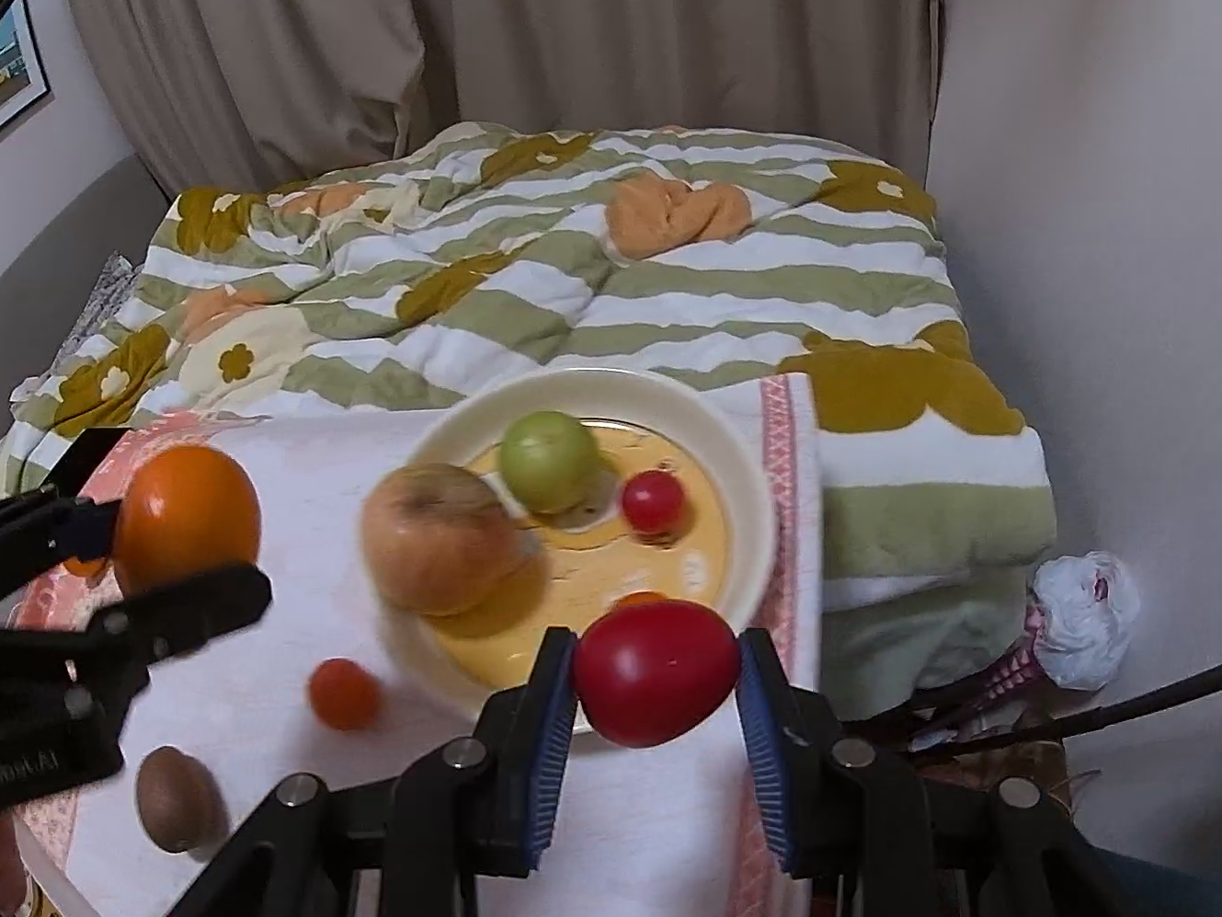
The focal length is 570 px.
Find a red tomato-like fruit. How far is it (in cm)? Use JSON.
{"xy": [656, 671], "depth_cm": 10.3}
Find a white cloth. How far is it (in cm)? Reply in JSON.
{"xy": [652, 890], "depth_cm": 19.2}
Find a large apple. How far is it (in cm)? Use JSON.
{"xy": [440, 536], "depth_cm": 21.6}
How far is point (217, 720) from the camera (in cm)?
23.8
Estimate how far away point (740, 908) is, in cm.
17.7
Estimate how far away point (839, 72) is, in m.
0.94
